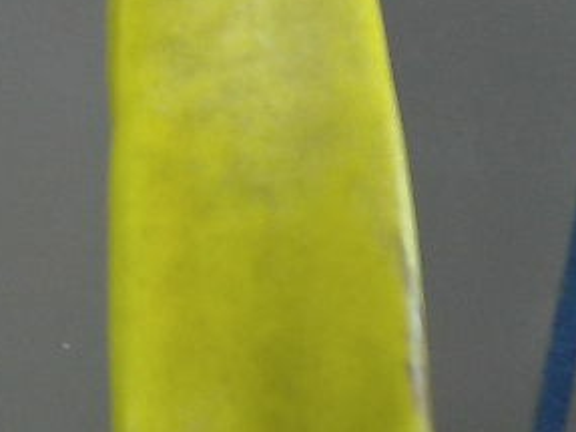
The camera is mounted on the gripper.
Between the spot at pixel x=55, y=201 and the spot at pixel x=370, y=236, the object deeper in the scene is the spot at pixel x=55, y=201.
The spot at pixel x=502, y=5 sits 345 mm from the camera.
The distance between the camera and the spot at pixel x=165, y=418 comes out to 124 mm.
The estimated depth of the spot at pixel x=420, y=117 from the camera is 348 mm.
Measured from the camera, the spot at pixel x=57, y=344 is 377 mm away.
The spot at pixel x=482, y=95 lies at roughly 343 mm from the camera.
